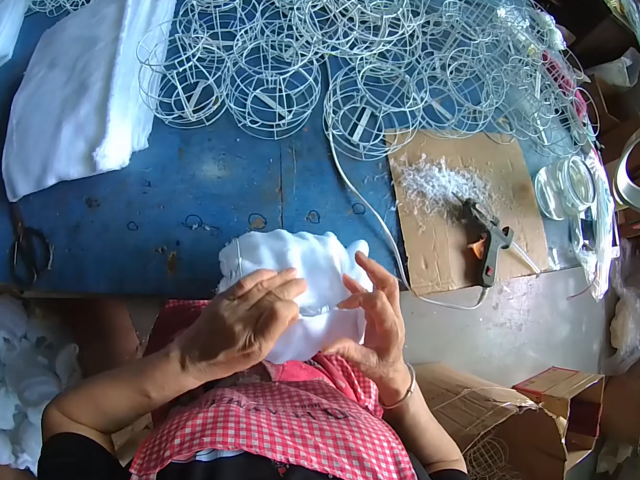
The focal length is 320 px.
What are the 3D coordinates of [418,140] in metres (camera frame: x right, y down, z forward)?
(0.166, -0.165, 0.504)

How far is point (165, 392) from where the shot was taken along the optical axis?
0.821 feet

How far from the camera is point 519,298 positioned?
3.943ft

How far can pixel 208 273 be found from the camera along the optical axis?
427 millimetres

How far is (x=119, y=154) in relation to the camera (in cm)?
38.6

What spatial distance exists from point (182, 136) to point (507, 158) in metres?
0.584

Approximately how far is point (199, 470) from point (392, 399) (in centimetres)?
22.0

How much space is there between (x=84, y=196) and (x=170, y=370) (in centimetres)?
33.9

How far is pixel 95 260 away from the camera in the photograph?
395 millimetres

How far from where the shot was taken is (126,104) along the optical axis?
1.283 feet

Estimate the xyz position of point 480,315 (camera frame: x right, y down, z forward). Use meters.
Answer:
(0.658, 0.312, 1.178)

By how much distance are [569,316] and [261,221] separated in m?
1.570

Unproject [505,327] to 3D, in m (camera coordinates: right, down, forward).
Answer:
(0.814, 0.386, 1.198)

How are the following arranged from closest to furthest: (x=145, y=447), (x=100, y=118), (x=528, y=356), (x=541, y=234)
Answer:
(x=145, y=447) → (x=100, y=118) → (x=541, y=234) → (x=528, y=356)

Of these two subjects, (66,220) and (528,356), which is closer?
(66,220)

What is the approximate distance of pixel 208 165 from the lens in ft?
1.468

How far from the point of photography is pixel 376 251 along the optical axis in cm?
46.2

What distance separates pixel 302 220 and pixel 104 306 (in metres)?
0.626

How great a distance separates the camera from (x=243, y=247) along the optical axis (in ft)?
1.046

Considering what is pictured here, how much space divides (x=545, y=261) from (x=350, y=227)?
1.298 ft

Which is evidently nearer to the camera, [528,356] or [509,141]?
[509,141]

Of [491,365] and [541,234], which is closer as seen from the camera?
[541,234]

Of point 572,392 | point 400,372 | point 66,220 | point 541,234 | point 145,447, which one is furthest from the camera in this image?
point 572,392
